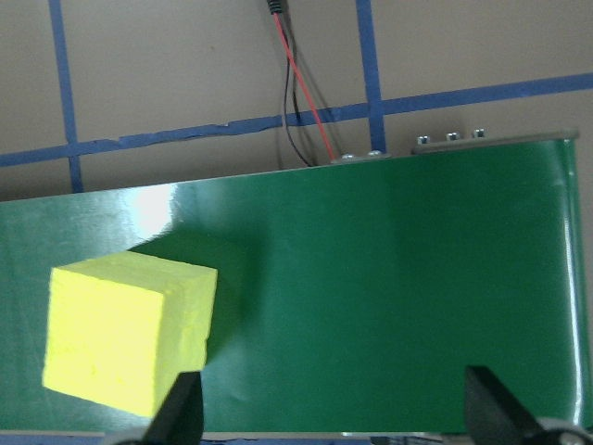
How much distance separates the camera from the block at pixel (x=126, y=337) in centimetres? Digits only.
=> 20.4
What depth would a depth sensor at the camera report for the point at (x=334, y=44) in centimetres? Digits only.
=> 29.6
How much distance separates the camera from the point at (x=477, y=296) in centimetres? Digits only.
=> 22.5
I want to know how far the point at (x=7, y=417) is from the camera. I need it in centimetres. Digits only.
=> 28.0
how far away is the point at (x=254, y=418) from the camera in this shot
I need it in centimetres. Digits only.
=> 24.9
